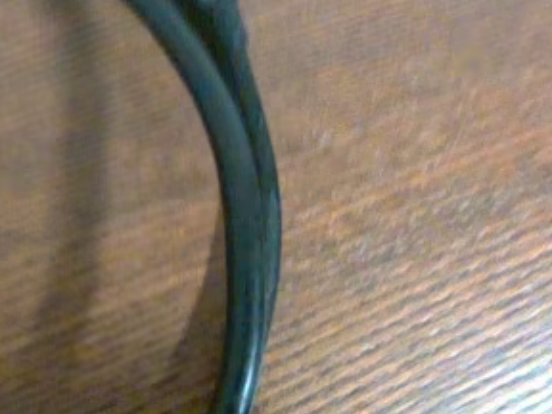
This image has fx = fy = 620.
i need the depth for the point at [221, 83]
Reply in plain English.
=> Looks like 11.9 cm.
Taking depth into account, what's the distance between the point at [221, 83] and the point at [160, 127]? Reply in plain English.
=> Best guess: 1.4 cm.
Give me the direct distance from the point at [541, 142] to the point at [374, 91]. Reply in plain English.
=> Just about 3.8 cm.
I need to know: is the point at [443, 299] over 7 cm from the camera? (yes/no)
=> Yes.
How far into the scene is the point at [378, 114], counting from the camera? Reply in plain English.
=> That's 13.1 cm.
Depth estimate for the point at [541, 142], please. Reply in plain English.
=> Maybe 14.1 cm.
how far is the point at [378, 114] from the point at [158, 173] in real life
Reply in plain English.
=> ~4.7 cm
Please tell me the depth of the point at [158, 173] as seen from the camera. Reply in plain English.
=> I'd say 11.5 cm.
